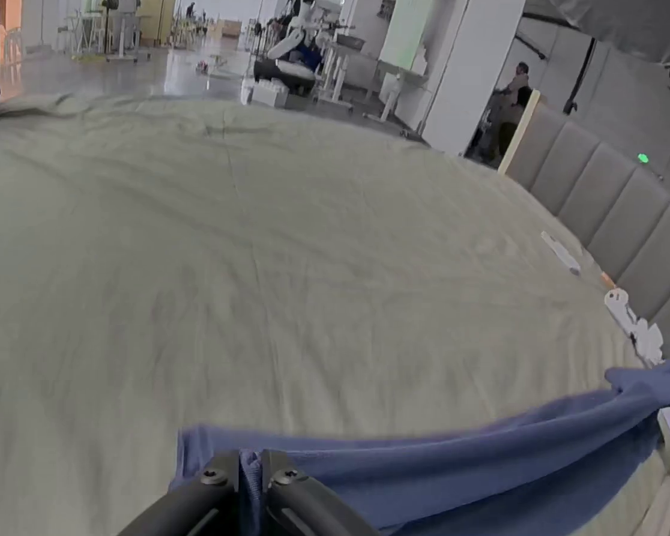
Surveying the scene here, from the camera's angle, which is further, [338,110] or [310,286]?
[338,110]

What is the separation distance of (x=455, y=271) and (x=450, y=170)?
596 millimetres

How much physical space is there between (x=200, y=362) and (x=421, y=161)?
2.836ft

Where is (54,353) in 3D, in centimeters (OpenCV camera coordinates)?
(-20.0, 6.0, 18.3)

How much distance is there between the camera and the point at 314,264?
376 mm

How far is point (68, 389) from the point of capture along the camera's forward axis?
169 millimetres

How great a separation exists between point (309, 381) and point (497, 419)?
0.645 feet

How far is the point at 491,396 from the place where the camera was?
318mm

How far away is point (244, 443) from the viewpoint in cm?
19.2

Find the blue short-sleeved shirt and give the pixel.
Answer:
(452, 471)

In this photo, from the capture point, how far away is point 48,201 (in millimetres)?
309

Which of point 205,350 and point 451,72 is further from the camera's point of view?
point 451,72

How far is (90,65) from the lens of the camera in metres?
3.35

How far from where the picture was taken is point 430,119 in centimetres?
349.9

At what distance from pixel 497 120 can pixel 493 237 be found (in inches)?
136.76

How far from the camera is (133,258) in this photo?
28.8cm

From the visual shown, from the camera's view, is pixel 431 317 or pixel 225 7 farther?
pixel 225 7

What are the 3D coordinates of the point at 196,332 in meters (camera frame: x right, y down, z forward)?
(-0.108, 0.050, 0.250)
